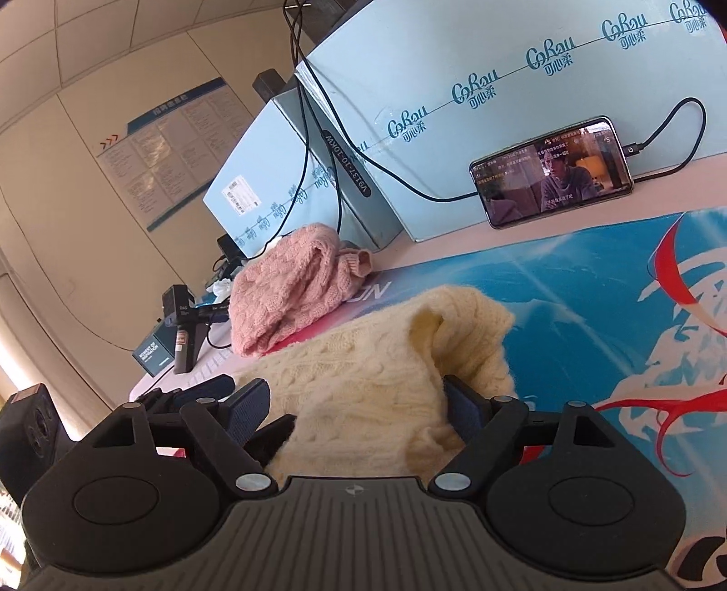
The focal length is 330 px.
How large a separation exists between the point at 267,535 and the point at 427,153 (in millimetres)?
376

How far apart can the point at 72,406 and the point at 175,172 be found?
63.46 inches

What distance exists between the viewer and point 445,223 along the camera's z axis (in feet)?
1.302

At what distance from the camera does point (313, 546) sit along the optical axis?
0.134 feet

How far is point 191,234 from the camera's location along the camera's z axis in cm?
204.2

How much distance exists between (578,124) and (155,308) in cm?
218.5

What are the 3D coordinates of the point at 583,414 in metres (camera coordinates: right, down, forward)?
(0.064, 0.031, 0.075)

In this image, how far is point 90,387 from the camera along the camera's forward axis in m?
1.247

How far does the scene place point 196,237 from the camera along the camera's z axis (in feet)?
6.755

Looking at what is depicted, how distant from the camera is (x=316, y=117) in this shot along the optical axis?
0.439 metres

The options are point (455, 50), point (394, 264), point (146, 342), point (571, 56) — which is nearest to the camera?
point (571, 56)

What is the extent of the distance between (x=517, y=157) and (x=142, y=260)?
2.143 metres

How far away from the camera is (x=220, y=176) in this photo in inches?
25.51

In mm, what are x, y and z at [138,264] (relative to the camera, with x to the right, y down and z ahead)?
(-1331, -239, 1816)

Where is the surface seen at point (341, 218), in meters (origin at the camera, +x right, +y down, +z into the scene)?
(-0.015, -0.124, 0.489)

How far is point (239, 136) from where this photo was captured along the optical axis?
2.254 m

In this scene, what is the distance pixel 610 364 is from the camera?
135 millimetres

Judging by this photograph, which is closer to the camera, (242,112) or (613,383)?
(613,383)

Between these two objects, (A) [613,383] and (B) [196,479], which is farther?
(A) [613,383]

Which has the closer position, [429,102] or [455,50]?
[455,50]

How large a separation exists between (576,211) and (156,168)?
237.7 centimetres

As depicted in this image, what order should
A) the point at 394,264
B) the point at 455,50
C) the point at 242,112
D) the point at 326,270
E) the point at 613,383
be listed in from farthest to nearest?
the point at 242,112 > the point at 394,264 > the point at 326,270 > the point at 455,50 > the point at 613,383

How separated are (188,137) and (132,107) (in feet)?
1.730
